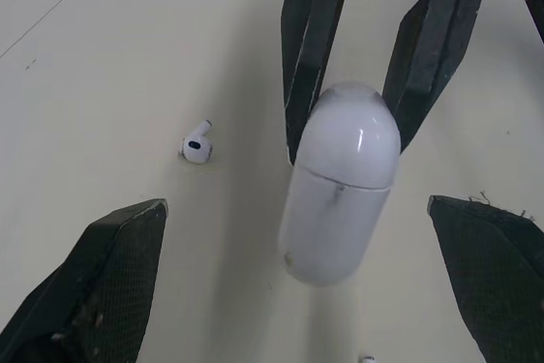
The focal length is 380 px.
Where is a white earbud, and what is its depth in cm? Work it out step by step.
Position in the image: (196, 150)
Edges: (182, 141), (209, 141)
Size in pixels = 209 - 182 = 27 px
True size ≈ 1.4 cm
Depth = focal length × true size / size in pixels = 380 × 1.4 / 27 = 19.7 cm
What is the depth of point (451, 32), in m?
0.089
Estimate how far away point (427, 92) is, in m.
0.088
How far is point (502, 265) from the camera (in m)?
0.070
